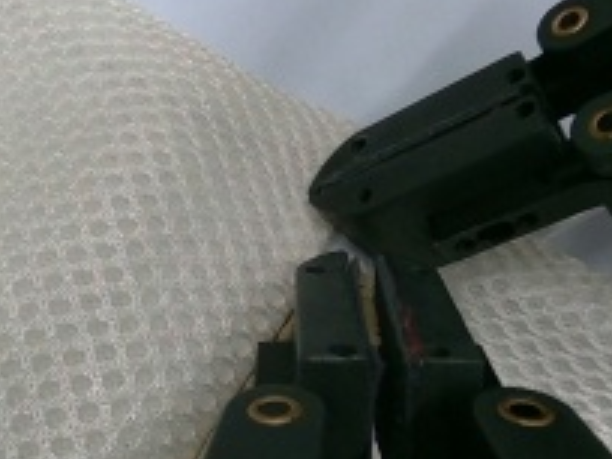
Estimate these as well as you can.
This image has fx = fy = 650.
**Question:** Can you estimate how far the spot at pixel (439, 349) is from the spot at pixel (394, 34)? Report lengths in cm. Return JSON.
**Answer:** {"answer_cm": 11.7}

**Question:** The spot at pixel (439, 349) or the spot at pixel (169, 397), farther from camera? Return JSON.
**Answer:** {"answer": "spot at pixel (169, 397)"}

**Question:** From the camera, how far is the spot at pixel (583, 337)? Report lengths in cm. Return JSON.
**Answer:** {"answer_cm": 12.5}

**Question:** I need to know: is the spot at pixel (307, 445) nearer the camera than the spot at pixel (61, 91) is? Return JSON.
**Answer:** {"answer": true}

**Question:** Quick one: how much further out is the spot at pixel (394, 34) than the spot at pixel (481, 223)? Report lengths in cm. Return JSON.
**Answer:** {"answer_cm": 5.7}

